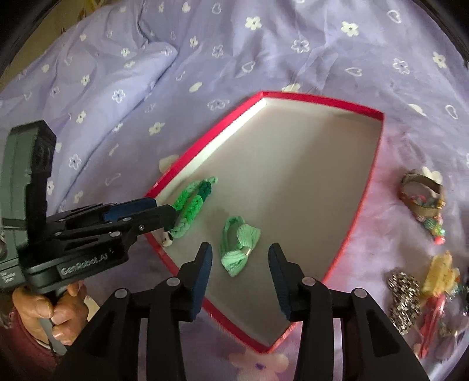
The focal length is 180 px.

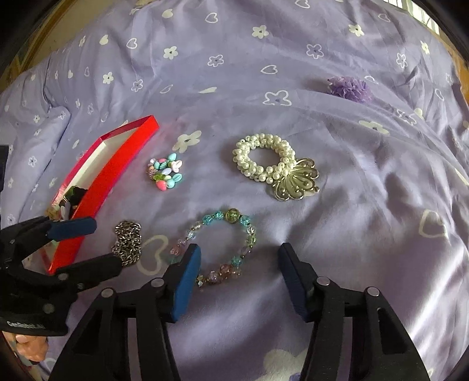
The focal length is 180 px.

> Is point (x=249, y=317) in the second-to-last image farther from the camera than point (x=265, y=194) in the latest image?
Nope
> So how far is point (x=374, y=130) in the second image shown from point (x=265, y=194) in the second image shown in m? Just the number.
0.150
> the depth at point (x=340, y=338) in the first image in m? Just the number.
0.086
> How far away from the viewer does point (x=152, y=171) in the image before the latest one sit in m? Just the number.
0.265
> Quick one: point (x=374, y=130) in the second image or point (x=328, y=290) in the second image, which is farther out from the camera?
point (x=374, y=130) in the second image
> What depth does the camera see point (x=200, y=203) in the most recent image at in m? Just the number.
0.155
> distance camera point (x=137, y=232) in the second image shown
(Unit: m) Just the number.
0.149
